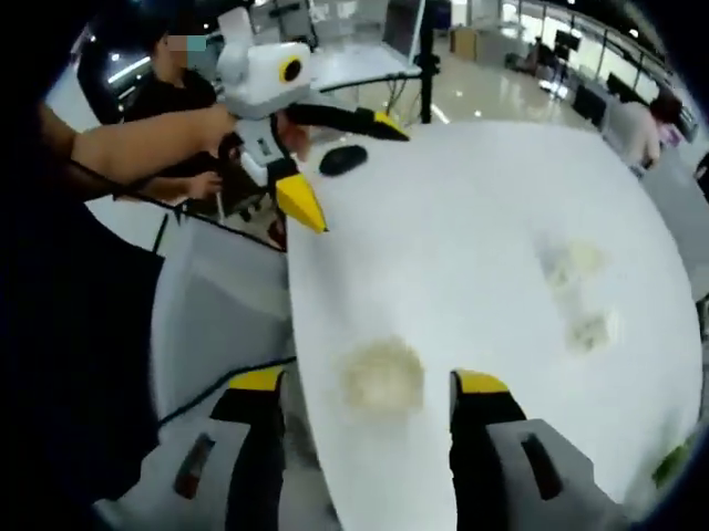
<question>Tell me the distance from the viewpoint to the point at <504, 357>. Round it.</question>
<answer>0.25m</answer>
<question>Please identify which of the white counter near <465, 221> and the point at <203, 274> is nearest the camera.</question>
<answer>the point at <203, 274></answer>
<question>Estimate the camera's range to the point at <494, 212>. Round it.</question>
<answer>0.35m</answer>
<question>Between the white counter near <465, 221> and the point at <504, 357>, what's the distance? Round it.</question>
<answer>0.22m</answer>
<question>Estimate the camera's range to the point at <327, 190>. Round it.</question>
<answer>0.42m</answer>
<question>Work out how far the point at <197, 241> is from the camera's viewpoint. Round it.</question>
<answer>0.23m</answer>
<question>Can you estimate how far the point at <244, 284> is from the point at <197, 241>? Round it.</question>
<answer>0.09m</answer>
